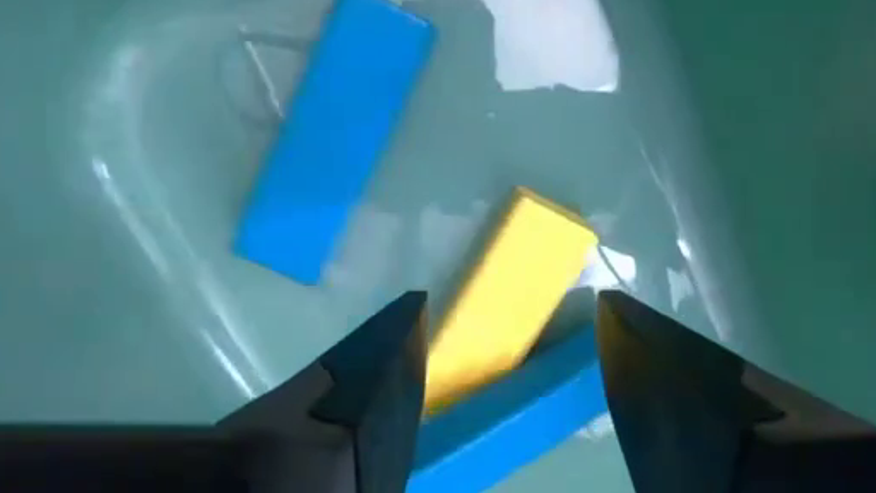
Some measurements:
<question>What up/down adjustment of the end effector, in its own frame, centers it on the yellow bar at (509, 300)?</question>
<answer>Go 2.1cm down.</answer>
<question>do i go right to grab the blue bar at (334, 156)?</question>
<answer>no</answer>
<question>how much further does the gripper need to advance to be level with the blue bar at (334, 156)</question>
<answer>Something like 3.8cm.</answer>
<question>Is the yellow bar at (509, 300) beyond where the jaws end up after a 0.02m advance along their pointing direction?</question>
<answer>yes</answer>
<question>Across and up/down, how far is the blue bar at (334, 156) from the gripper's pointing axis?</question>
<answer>Go 4.2cm left and 2.1cm up.</answer>
